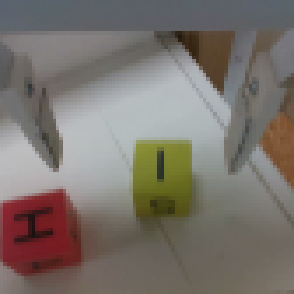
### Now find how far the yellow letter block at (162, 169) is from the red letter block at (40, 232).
approximately 0.083 m

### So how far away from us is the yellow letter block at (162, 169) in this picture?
approximately 0.234 m

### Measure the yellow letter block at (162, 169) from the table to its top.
approximately 0.037 m

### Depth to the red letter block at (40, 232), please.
approximately 0.192 m

